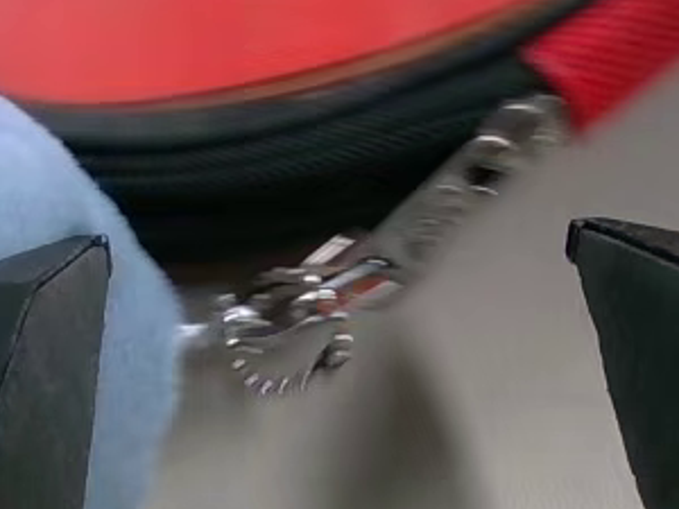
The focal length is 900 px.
Question: How far away does the point at x=392, y=421 sit from the point where this was shot (m)? Answer in a sentence.
Answer: The picture puts the point at x=392, y=421 at a depth of 0.134 metres.

Question: Range to the point at x=542, y=121 (m)? Answer in a sentence.
Answer: The depth of the point at x=542, y=121 is 0.116 metres.

Question: How far does the point at x=392, y=421 sit from the point at x=542, y=121 (m)? Answer in a sentence.
Answer: The point at x=542, y=121 and the point at x=392, y=421 are 0.049 metres apart.

Question: Tell me the distance between the camera and the point at x=571, y=55. Answer in m. Answer in a sentence.
Answer: The picture puts the point at x=571, y=55 at a depth of 0.112 metres.

Question: If I'm looking through this camera, how far away is the point at x=354, y=494 (m)? Answer in a sentence.
Answer: Relative to the camera, the point at x=354, y=494 sits at a depth of 0.130 metres.

Question: Estimate the distance that separates the point at x=354, y=494 and the point at x=571, y=55. Answer in m. Answer in a sentence.
Answer: The point at x=571, y=55 lies at a distance from the point at x=354, y=494 of about 0.067 metres.

Question: the depth at the point at x=211, y=186 (m)? Answer in a sentence.
Answer: The depth of the point at x=211, y=186 is 0.112 metres.

Question: how far is the point at x=293, y=114 from the point at x=315, y=302 in real life
Answer in m. Answer in a sentence.
Answer: The point at x=315, y=302 and the point at x=293, y=114 sit about 0.026 metres from each other.

